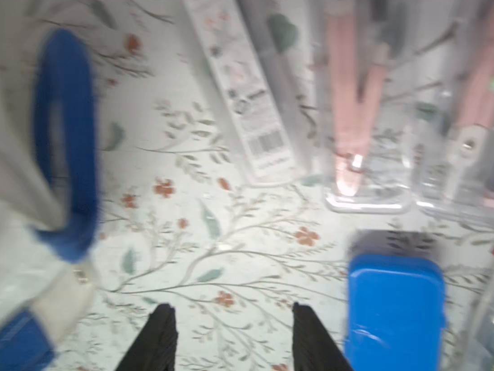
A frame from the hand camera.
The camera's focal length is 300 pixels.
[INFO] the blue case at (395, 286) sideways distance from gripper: right 9.1 cm
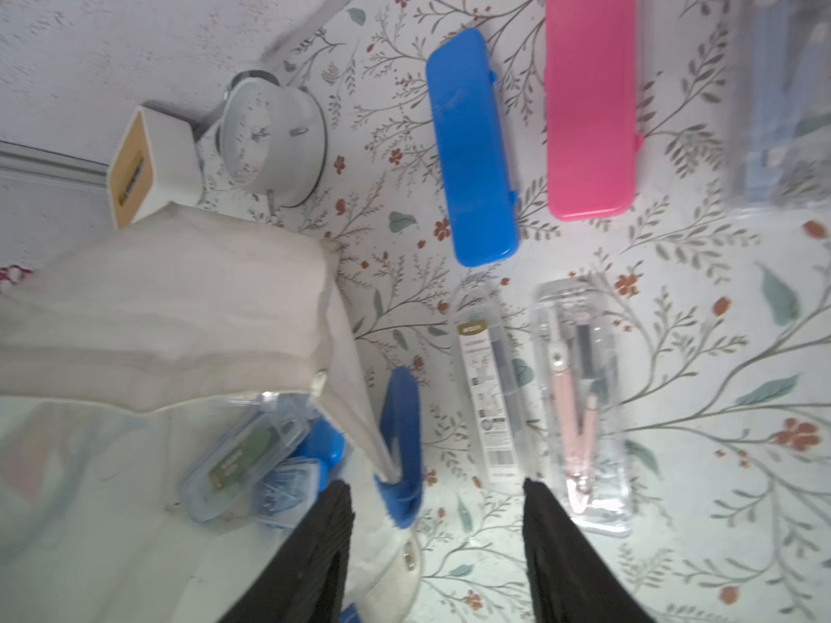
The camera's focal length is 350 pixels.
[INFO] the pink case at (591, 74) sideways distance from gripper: right 9.4 cm
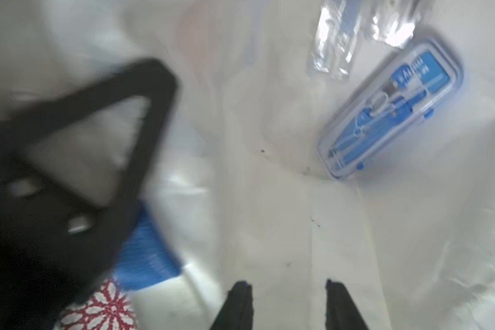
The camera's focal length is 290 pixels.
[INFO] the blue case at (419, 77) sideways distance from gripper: right 10.2 cm
